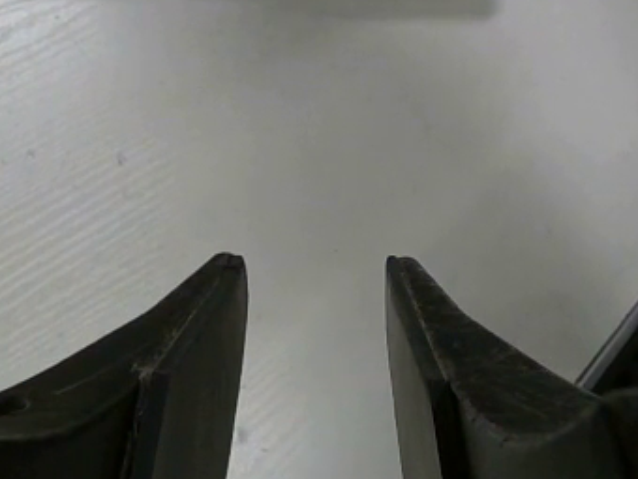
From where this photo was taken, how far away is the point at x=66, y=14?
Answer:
28.8cm.
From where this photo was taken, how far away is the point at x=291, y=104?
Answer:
34.6cm.
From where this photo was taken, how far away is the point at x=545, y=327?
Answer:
43.4cm.
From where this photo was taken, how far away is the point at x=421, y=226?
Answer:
38.6cm.
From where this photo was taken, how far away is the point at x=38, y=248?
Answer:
27.5cm.
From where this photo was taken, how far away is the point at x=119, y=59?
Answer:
29.9cm.
